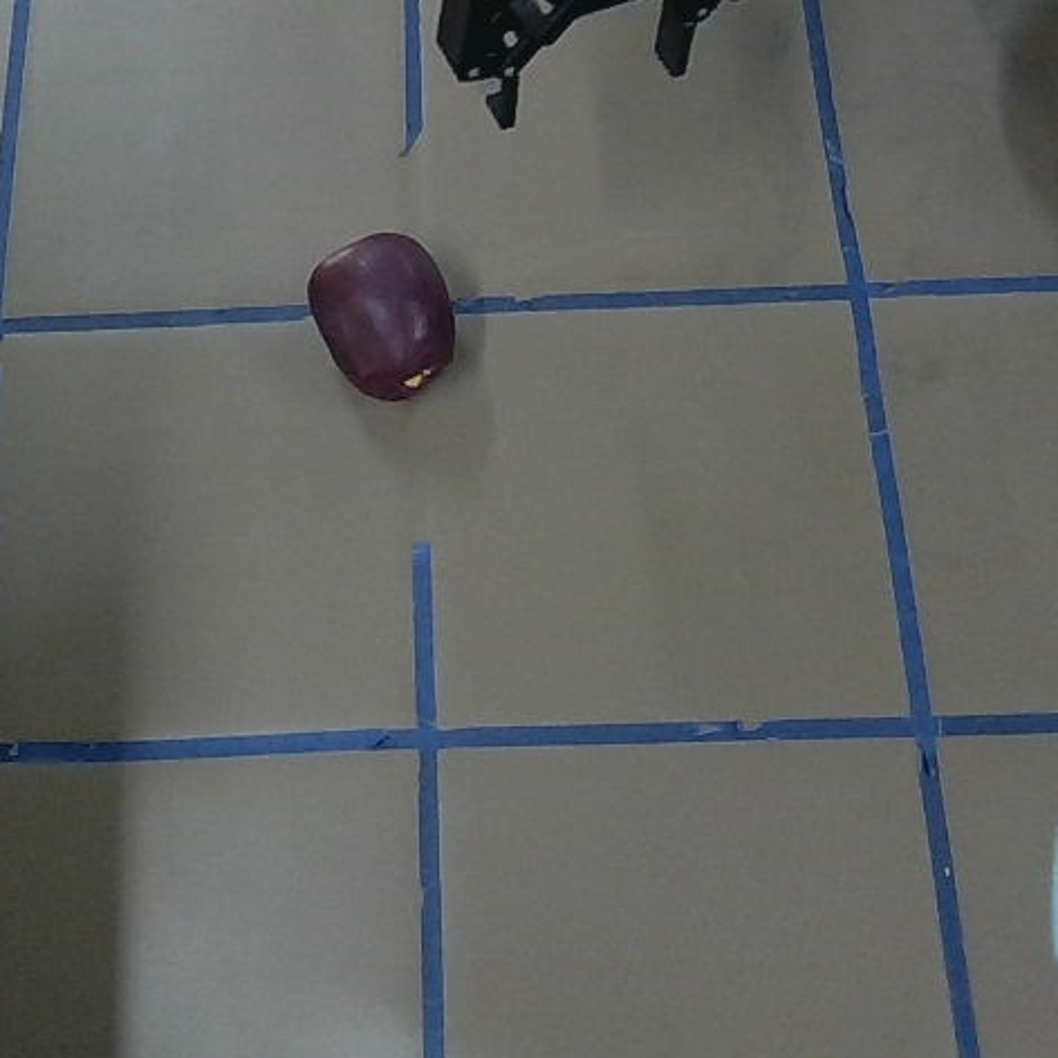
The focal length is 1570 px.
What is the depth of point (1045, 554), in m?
0.81
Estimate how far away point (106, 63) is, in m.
0.96
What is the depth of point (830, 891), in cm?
74.5
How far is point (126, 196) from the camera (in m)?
0.93
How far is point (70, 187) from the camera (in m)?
0.94
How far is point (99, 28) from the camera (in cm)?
98.1
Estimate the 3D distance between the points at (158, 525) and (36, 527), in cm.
6.5
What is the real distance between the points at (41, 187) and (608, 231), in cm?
33.6
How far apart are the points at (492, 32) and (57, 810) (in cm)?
43.4
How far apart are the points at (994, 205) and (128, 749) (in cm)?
56.4
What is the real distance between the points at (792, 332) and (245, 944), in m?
0.43
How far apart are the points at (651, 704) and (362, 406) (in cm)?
22.0
